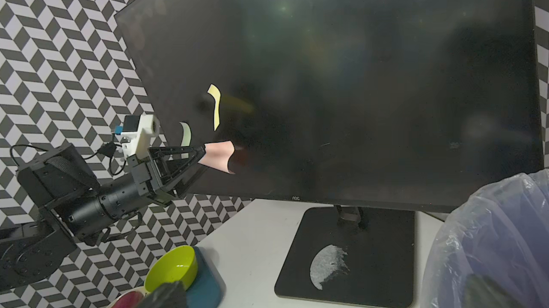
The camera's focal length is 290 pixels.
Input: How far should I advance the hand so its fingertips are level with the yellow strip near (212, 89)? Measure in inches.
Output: The forward distance from the fingertips along the tool axis to the yellow strip near (212, 89) is 13.9 inches.
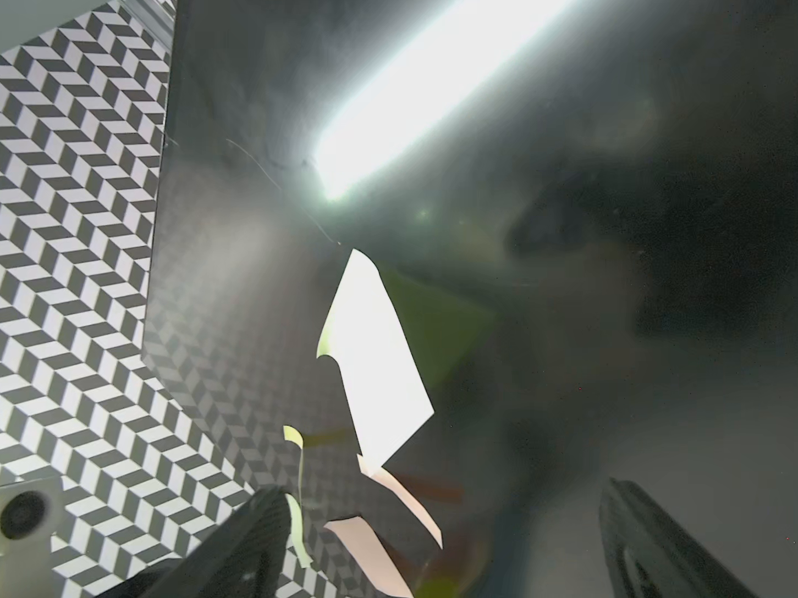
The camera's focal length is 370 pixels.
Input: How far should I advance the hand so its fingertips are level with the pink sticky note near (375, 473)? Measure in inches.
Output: The forward distance from the fingertips along the tool axis to the pink sticky note near (375, 473) is 3.6 inches.
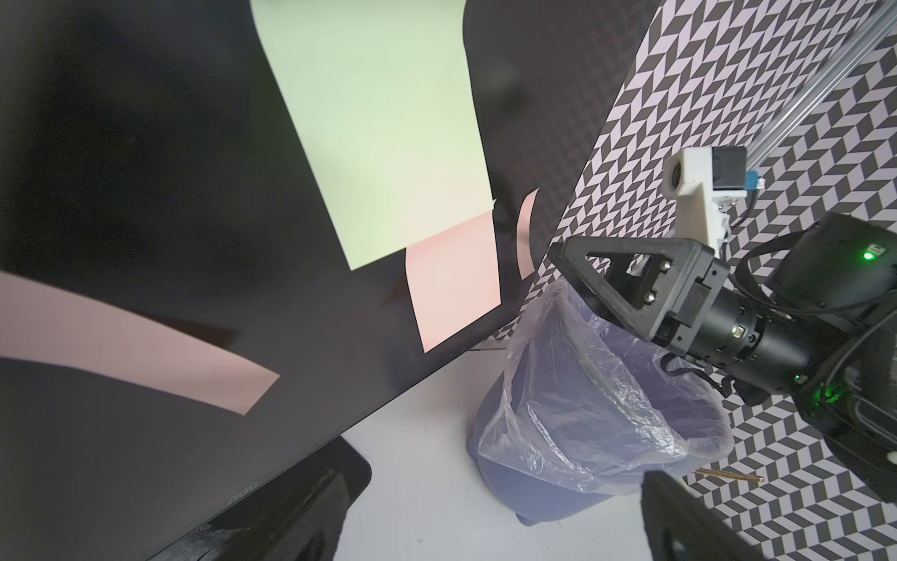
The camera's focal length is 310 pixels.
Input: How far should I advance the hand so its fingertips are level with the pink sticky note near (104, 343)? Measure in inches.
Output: The forward distance from the fingertips along the tool axis to the pink sticky note near (104, 343) is 0.4 inches.
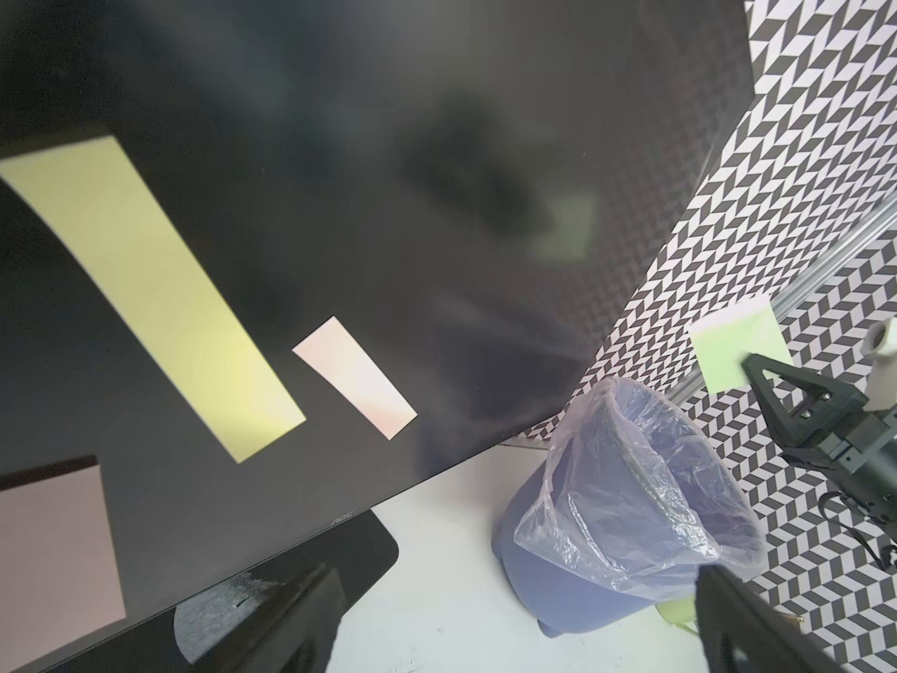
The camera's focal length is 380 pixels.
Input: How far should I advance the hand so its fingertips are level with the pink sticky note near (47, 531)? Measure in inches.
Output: The forward distance from the fingertips along the tool axis to the pink sticky note near (47, 531) is 0.7 inches.
